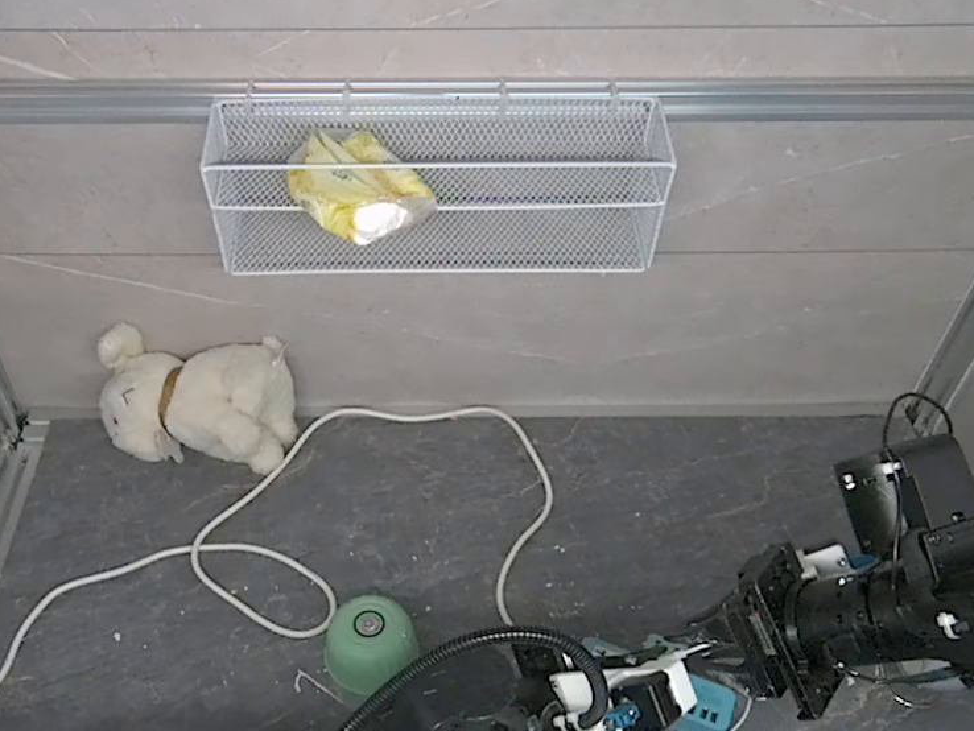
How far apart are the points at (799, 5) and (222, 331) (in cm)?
70.1
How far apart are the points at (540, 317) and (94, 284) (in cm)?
52.7
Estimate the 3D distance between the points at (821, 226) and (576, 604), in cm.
50.1
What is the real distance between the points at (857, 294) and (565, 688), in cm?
74.7
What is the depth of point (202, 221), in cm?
90.3
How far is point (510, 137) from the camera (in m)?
0.946
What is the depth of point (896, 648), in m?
0.561
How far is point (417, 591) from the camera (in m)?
1.062
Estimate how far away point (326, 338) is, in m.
1.185
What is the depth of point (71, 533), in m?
1.119
